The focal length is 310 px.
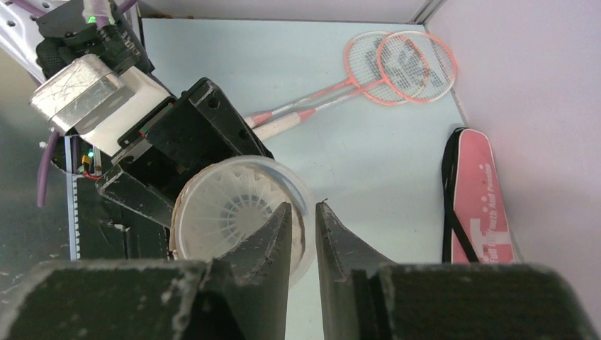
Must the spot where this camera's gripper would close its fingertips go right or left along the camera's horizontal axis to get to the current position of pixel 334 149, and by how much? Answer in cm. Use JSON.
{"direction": "right", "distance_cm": 6.5}

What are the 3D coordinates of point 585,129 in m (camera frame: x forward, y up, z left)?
(0.560, 0.076, -0.524)

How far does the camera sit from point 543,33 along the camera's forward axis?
1.963 ft

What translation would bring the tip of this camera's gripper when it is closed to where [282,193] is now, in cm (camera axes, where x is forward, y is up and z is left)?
(1.0, 0.6, 1.0)

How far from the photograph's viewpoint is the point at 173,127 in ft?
0.704

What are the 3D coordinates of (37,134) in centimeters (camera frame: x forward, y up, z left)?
(47.6, 5.7, 41.8)

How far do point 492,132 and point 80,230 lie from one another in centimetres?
85.5

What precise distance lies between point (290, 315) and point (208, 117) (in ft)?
1.333

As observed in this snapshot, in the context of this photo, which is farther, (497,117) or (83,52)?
(497,117)

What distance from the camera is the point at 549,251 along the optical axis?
64.8 centimetres

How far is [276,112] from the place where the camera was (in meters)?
0.607

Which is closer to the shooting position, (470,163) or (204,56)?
(204,56)

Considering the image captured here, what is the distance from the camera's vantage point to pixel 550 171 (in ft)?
2.053

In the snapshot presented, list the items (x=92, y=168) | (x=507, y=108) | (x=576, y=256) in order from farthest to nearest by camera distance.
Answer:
1. (x=507, y=108)
2. (x=576, y=256)
3. (x=92, y=168)

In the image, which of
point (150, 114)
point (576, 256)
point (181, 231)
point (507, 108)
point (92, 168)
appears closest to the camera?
point (181, 231)

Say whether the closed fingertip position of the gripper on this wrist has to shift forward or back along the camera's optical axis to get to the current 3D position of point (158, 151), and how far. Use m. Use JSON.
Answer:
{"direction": "forward", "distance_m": 0.075}

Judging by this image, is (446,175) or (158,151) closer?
(158,151)

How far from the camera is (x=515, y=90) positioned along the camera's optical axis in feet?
2.179

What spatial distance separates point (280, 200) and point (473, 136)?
713 mm

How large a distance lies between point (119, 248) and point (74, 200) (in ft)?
0.335

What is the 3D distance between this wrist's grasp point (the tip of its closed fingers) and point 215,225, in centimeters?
4.6

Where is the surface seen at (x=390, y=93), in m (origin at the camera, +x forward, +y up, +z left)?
(0.717, 0.180, -0.206)

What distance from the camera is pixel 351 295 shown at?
47 millimetres

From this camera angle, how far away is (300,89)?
0.650 m

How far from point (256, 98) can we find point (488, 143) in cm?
56.3

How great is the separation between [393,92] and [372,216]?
307 mm

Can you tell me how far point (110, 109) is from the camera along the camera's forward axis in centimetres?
18.2
